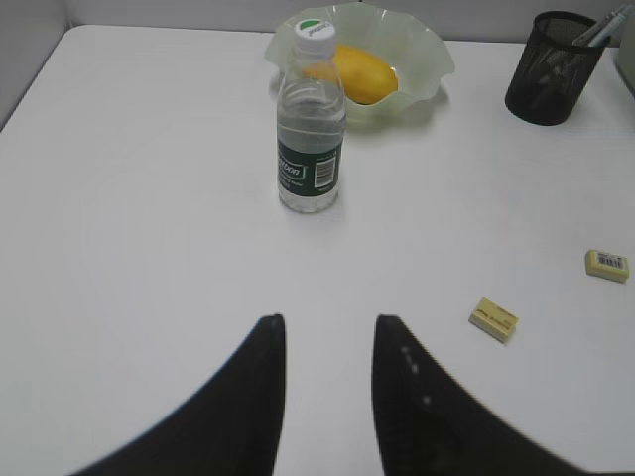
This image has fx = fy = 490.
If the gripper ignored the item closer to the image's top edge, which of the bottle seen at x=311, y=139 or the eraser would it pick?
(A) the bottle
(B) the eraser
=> (B) the eraser
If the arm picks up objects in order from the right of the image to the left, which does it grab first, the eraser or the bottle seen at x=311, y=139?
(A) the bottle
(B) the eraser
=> (B) the eraser
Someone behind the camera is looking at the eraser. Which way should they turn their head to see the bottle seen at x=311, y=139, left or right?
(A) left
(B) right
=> (A) left
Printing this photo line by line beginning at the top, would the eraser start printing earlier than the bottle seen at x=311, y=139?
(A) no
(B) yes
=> (A) no
